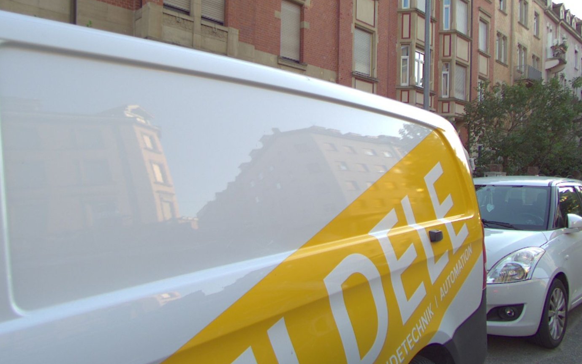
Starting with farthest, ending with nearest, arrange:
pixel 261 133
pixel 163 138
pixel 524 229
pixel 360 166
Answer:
pixel 524 229
pixel 360 166
pixel 261 133
pixel 163 138

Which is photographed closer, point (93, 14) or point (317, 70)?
point (93, 14)

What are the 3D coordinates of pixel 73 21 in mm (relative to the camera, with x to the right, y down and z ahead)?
(-572, -404, 1047)

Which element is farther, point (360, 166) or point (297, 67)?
point (360, 166)

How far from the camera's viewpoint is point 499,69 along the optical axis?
29.3m

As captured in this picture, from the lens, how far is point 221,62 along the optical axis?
1582 millimetres

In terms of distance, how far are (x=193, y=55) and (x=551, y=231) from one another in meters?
4.02

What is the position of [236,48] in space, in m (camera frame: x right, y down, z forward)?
(-0.18, -0.42, 1.35)

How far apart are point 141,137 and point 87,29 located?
0.34m

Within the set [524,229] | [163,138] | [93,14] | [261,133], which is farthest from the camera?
[524,229]

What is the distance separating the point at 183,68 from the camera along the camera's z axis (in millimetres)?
1258

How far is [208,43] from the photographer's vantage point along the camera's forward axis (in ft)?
4.25

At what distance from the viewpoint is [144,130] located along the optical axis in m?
1.09

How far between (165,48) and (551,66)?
43.4 metres

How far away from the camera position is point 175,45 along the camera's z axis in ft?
4.08

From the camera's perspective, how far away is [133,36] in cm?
120

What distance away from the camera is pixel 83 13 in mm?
986

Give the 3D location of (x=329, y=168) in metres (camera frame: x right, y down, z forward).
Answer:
(0.16, -0.06, 1.82)

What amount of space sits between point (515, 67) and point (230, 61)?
34.5m

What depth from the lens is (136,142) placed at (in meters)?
1.07

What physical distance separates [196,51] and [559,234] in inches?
174

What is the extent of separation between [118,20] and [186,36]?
0.71 feet

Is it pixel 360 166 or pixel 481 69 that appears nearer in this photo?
pixel 360 166
